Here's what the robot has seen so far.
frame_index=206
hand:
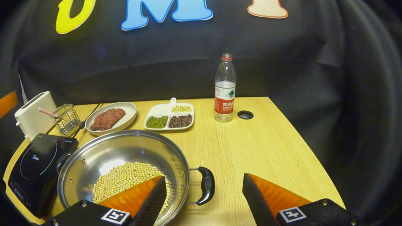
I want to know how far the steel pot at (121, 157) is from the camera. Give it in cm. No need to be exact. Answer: 31 cm
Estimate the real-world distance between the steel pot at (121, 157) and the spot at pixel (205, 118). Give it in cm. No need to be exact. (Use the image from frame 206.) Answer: 29 cm
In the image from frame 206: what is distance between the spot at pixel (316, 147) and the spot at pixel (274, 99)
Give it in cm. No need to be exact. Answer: 36 cm
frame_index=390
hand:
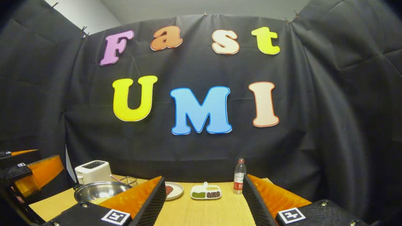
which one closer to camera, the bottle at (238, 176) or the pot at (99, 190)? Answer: The pot
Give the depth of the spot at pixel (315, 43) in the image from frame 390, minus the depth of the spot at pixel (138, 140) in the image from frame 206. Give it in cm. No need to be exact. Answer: 37 cm
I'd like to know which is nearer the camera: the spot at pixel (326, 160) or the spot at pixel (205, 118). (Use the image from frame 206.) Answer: The spot at pixel (205, 118)
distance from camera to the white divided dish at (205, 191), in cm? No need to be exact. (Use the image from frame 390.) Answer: 70 cm
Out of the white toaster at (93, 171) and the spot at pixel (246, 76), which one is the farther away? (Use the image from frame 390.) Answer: The spot at pixel (246, 76)
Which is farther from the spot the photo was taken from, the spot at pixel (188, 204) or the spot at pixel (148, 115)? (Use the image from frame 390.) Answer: The spot at pixel (148, 115)
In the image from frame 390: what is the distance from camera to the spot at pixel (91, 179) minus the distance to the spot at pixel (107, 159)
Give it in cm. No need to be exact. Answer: -32 cm
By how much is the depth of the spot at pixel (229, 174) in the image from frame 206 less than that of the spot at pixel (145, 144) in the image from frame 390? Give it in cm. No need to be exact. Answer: 59 cm
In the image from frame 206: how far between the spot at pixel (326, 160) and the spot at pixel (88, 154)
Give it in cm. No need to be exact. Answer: 97 cm
